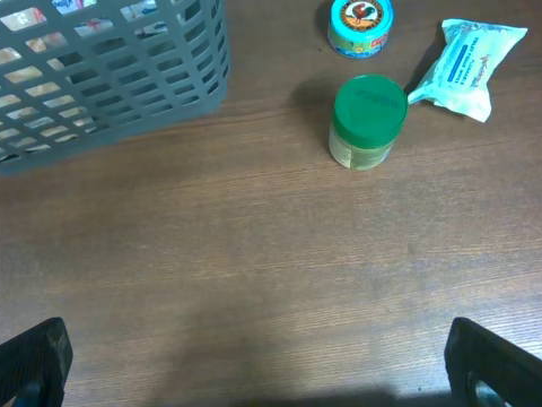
the white-blue pouch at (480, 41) left-right offset from the jaws = 239 mm right
the green-lidded jar left-right offset from the jaws = 101 mm right
lateral gap from the fingertips to the small round tin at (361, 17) = 116 mm right
